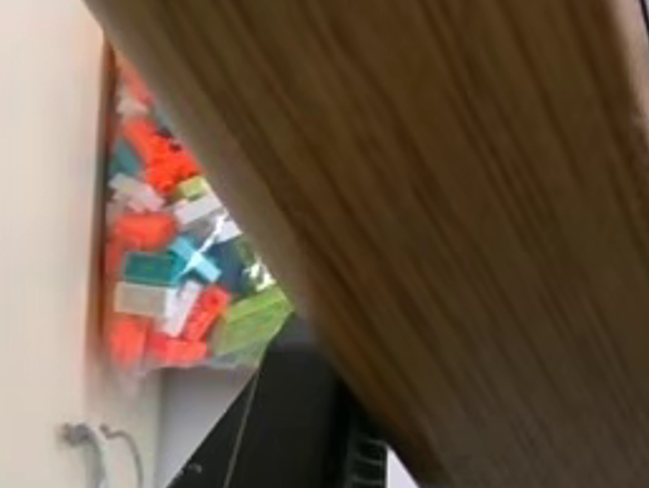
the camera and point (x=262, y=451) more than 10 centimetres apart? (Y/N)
N
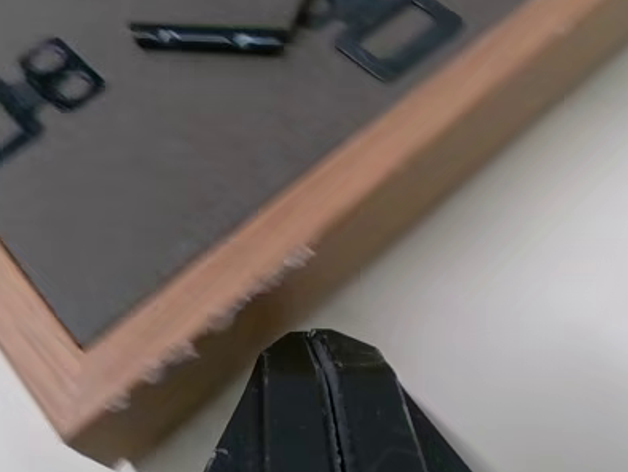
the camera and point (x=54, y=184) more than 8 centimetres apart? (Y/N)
Y
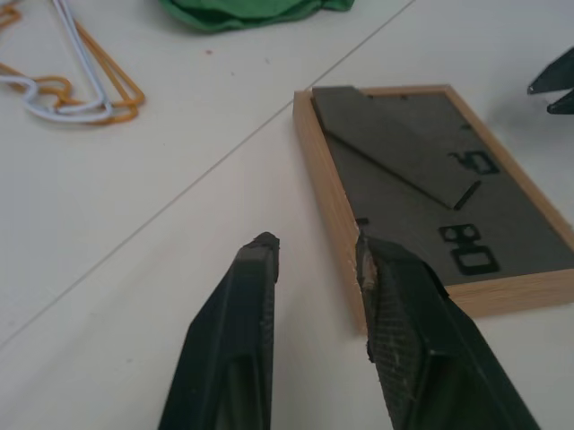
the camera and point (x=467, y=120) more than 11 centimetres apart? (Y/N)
Y
